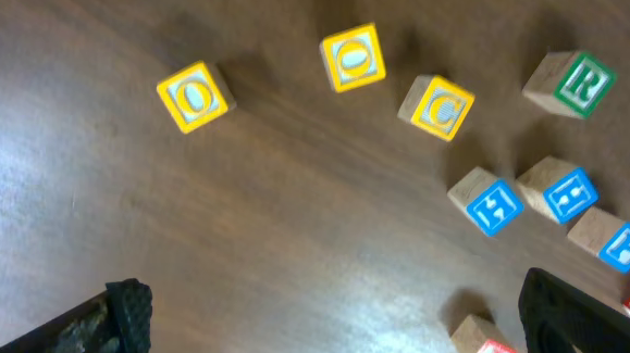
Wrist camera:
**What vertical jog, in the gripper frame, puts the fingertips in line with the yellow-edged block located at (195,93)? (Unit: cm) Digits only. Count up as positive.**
2.4

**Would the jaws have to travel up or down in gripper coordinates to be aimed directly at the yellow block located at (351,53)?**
up

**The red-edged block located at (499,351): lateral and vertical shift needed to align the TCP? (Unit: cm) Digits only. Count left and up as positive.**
-13.4, -16.7

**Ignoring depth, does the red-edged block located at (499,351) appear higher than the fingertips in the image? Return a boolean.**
false

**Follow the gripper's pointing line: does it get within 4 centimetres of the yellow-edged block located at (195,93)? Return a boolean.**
false

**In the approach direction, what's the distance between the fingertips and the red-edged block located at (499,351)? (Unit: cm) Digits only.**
10.8

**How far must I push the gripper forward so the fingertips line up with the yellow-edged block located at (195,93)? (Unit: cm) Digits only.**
12.6

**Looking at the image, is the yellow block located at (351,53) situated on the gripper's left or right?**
right

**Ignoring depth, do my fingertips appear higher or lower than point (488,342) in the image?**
higher

